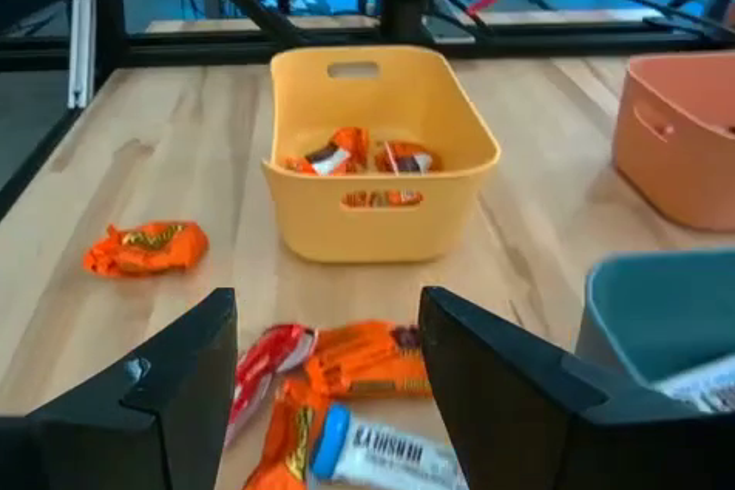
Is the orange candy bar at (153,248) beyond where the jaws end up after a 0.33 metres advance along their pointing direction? No
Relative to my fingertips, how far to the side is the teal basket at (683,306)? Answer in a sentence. To line the gripper up with the teal basket at (683,306), it needs to move 17.4 centimetres right.
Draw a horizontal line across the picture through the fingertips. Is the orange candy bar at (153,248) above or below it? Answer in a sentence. The orange candy bar at (153,248) appears above the fingertips in the picture.
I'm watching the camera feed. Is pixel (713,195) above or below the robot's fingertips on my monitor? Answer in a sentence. Pixel (713,195) appears above the robot's fingertips in the frame.
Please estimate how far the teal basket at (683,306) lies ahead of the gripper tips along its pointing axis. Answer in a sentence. Along where the gripper points, the separation between its tips and the teal basket at (683,306) is 11.2 centimetres.
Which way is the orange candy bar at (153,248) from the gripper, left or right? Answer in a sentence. The side of the gripper that the orange candy bar at (153,248) is on is the left.
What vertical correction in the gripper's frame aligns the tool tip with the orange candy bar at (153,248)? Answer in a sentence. The up/down offset of the orange candy bar at (153,248) from the tool axis, in the end effector's frame, is 7.3 centimetres down.
